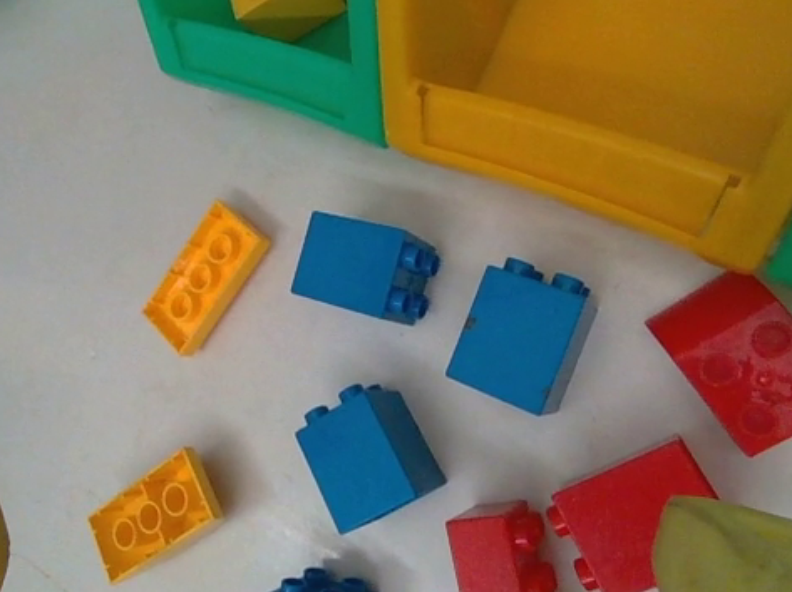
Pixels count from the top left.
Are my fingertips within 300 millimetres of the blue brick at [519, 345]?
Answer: Yes.
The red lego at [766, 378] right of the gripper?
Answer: Yes.
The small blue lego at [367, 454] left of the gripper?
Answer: No.
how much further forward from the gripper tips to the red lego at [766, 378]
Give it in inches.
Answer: Approx. 3.2 inches.
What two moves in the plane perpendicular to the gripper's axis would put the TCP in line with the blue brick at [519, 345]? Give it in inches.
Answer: To center the blue brick at [519, 345] on the tool axis, the gripper moves 2.3 inches to the right and 1.3 inches down.
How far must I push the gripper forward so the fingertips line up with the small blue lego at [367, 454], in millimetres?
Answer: 103 millimetres ahead.
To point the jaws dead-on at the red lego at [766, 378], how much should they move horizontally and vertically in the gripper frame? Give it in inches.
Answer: Aligning the claw with the red lego at [766, 378] in the gripper's frame takes 4.7 inches to the right and 1.2 inches down.
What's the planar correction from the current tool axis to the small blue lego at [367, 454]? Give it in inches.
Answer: Go 0.5 inches to the right and 3.0 inches down.
